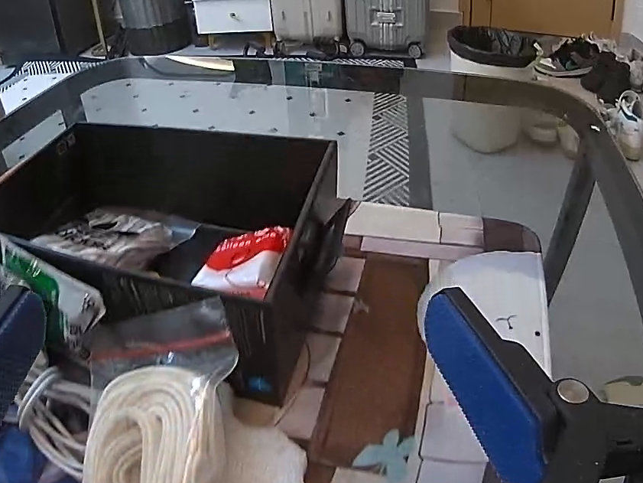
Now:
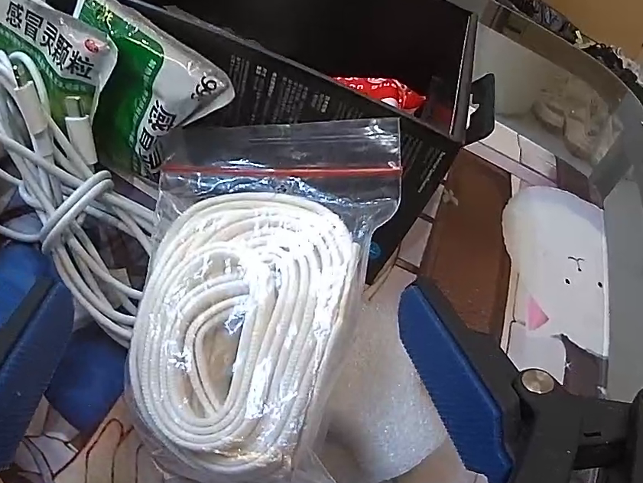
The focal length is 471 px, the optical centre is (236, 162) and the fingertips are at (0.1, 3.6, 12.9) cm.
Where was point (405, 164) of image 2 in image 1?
[236, 328]
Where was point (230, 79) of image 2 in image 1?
[102, 295]
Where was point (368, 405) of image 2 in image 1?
out of view
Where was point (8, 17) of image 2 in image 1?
out of view
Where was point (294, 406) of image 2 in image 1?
out of view
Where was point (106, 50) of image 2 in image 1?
[25, 287]
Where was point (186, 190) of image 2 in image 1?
[104, 373]
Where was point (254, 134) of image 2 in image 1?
[137, 325]
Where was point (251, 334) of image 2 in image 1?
[147, 468]
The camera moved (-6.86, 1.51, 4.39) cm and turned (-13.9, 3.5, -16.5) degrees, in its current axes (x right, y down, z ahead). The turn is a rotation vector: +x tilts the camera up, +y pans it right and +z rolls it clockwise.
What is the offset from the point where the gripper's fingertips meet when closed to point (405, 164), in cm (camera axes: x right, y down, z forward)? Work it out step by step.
Same point in image 1: (236, 328)
Lens distortion: small
Without the rotation = (236, 328) rotated by (13.9, -3.5, 16.5) degrees = (179, 199)
Disparity in x = 179 - 405 = -226 px
Pixels from centre = 179 - 236 = -57 px
Depth = (focal length × move right - pixels from centre × move ahead) / disparity = (471 × (-6.86) - (-57) × 4.39) / (-226) = (-3231.06 - (-250.23)) / (-226) = -2980.83 / (-226) = 13.2 cm
Right of the camera ≈ 5.0 cm
Down from the camera ≈ 0.1 cm
Offset = (right, down, depth) - fingertips = (5.0, 0.1, 13.2) - (0.1, 3.6, 12.9) = (4.9, -3.5, 0.3) cm
Would closing now pinch that exact spot? no
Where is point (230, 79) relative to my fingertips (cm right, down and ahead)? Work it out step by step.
Same point in image 1: (102, 295)
Lens distortion: small
Without the rotation = (102, 295) rotated by (13.9, -3.5, 16.5) degrees = (59, 134)
Disparity in x = 59 - 230 = -171 px
Pixels from centre = 59 - 236 = -177 px
Depth = (focal length × move right - pixels from centre × move ahead) / disparity = (471 × (-6.86) - (-177) × 4.39) / (-171) = (-3231.06 - (-777.03)) / (-171) = -2454.03 / (-171) = 14.4 cm
Right of the camera = (x - centre x) × depth / focal length = (230 - 236) × 14.4 / 471 = -0.2 cm
Down from the camera = (y - centre y) × depth / focal length = (79 - 162) × 14.4 / 471 = -2.5 cm
Offset = (right, down, depth) - fingertips = (-0.2, -2.5, 14.4) - (0.1, 3.6, 12.9) = (-0.3, -6.1, 1.5) cm
Would closing now pinch that exact spot? no
